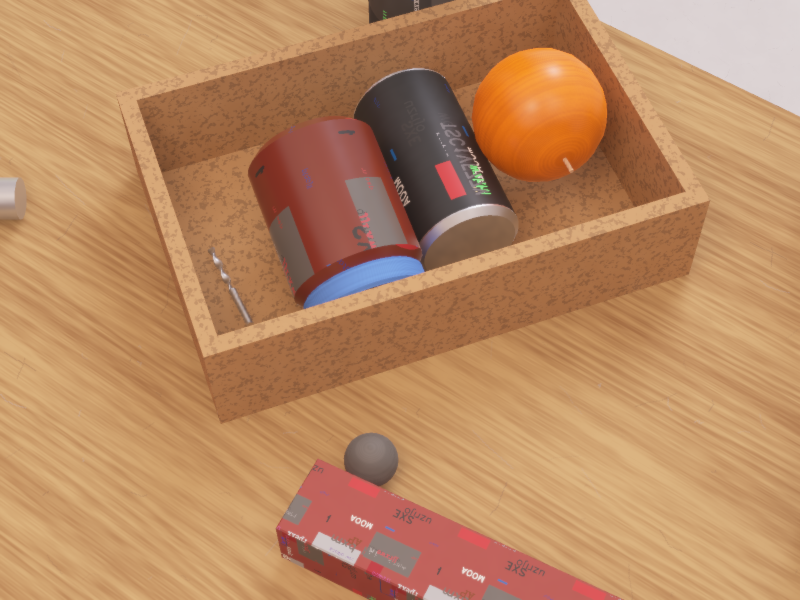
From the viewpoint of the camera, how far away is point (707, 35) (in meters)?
1.977

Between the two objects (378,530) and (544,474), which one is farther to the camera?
(544,474)

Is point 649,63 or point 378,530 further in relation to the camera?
point 649,63

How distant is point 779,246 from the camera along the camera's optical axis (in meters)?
0.861

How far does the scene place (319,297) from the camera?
2.511ft

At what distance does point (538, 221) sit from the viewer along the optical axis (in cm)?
87.0

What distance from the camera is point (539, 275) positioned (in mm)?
788

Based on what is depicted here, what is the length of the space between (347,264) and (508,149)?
12.4cm

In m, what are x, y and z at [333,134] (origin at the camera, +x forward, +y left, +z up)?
(0.783, 0.038, 0.094)

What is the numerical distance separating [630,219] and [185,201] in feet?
0.942

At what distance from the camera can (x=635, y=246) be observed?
800 millimetres

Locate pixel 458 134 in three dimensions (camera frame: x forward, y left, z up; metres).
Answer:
(0.829, -0.035, 0.100)

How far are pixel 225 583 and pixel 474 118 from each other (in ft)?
1.007

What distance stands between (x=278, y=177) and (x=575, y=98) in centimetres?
17.7

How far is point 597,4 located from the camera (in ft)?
6.605

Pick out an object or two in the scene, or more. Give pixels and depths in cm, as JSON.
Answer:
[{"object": "ball", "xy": [371, 458], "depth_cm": 75.1}]

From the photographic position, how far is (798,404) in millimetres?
799

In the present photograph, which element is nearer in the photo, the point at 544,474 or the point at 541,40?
the point at 544,474
